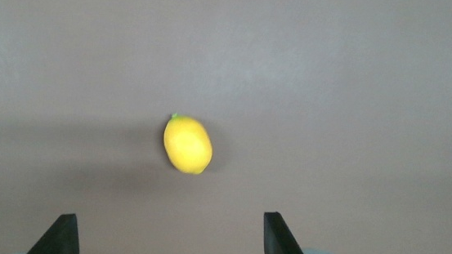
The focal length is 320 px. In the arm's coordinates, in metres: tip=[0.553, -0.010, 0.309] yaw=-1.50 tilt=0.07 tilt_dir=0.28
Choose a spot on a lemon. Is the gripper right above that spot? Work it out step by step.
Lemon: pixel (185, 137)
Going straight down, the gripper lands at: (185, 135)
Gap right in the picture ~ 0.000 m
Gap up in the picture ~ -0.003 m
Picture right, in the arm's axes = (cos(yaw), sin(yaw)) = (cos(-1.50), sin(-1.50)) = (0.071, -0.997)
Picture up, in the arm's axes = (-sin(yaw), cos(yaw)) = (0.997, 0.071)
Move = gap right * picture right + gap up * picture up = 0.000 * (0.071, -0.997) + (-0.003) * (0.997, 0.071) = (-0.003, 0.000) m
New position = tip + move = (0.553, -0.010) + (-0.003, 0.000) = (0.550, -0.010) m
Distance to move = sqrt((-0.003)**2 + 0.000**2) = 0.003 m
Lined up (within 0.02 m)? 0.003 < 0.02, so yes
